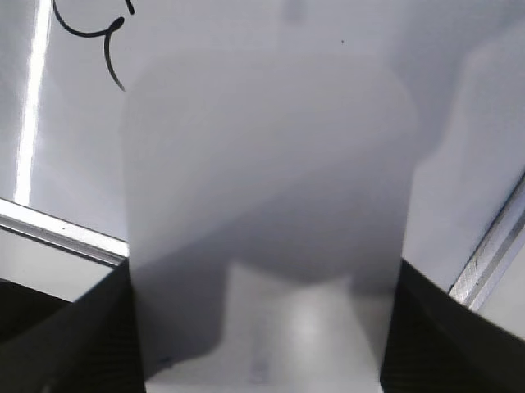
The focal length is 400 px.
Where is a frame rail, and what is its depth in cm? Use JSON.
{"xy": [57, 229], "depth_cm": 24.1}
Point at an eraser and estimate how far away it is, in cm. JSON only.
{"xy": [267, 205], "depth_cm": 8.9}
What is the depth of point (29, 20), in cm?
20.0
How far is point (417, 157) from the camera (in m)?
0.20
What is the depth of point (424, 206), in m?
0.21
